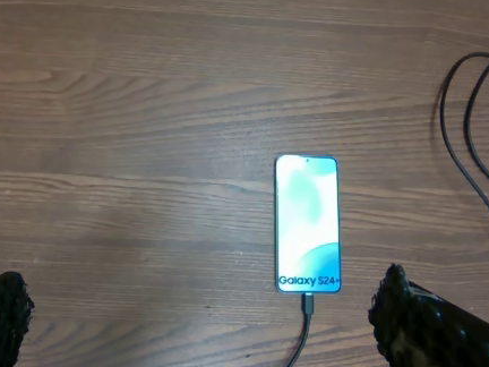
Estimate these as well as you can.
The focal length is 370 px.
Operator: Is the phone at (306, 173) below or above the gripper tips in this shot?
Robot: In the shot, the phone at (306, 173) is above the gripper tips.
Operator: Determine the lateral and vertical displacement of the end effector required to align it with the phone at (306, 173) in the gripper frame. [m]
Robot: To center the phone at (306, 173) on the tool axis, the gripper moves 0.118 metres to the right and 0.133 metres down.
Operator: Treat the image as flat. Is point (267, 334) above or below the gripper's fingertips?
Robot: In the image, point (267, 334) is below the gripper's fingertips.
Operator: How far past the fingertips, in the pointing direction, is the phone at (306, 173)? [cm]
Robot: Moving straight along its axis, the tool tip reaches the level of the phone at (306, 173) after 32.1 centimetres.
